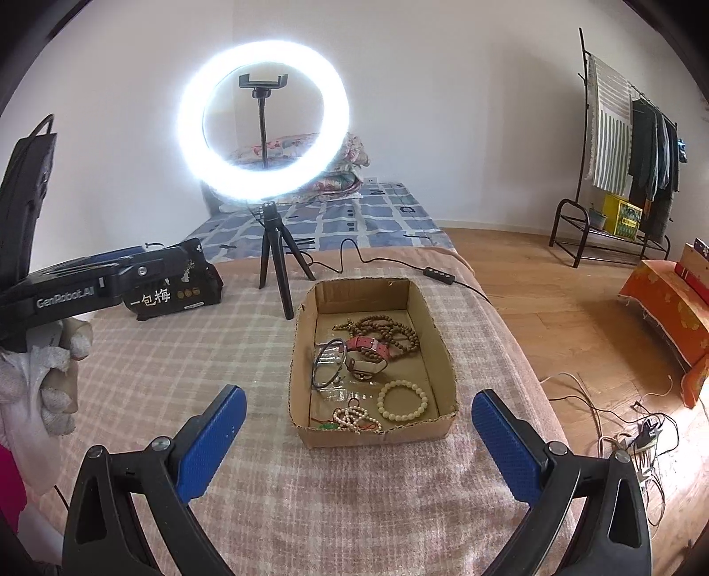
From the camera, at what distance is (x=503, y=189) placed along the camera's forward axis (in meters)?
1.580

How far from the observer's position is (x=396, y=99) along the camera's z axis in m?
1.273

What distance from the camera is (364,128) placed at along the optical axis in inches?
54.93

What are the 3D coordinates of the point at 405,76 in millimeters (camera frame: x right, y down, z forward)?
(296, -1387, 1175)

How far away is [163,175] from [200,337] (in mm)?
804

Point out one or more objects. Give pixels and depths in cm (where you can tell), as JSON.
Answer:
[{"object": "desk", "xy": [178, 354], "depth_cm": 39.6}, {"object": "pink-strapped watch", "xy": [367, 352]}, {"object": "pale bead bracelet", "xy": [401, 399]}, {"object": "small pearl strand", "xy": [352, 416]}, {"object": "thin dark bangle", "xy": [329, 363]}, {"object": "cardboard tray", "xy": [435, 354], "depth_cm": 33.3}]

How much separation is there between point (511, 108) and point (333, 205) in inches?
56.28

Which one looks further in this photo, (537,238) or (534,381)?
(537,238)

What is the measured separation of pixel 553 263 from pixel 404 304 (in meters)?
1.461

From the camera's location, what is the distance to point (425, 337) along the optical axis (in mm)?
373

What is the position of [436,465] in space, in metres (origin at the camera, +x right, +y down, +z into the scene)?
(0.087, 0.171, 0.251)

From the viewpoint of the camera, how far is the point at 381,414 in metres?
0.302

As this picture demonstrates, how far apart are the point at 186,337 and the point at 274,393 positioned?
233 mm

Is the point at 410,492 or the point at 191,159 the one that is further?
the point at 191,159

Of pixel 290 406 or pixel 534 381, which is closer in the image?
pixel 290 406

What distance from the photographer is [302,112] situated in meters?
1.287

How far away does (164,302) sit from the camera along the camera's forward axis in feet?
1.567

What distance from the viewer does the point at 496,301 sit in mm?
1061
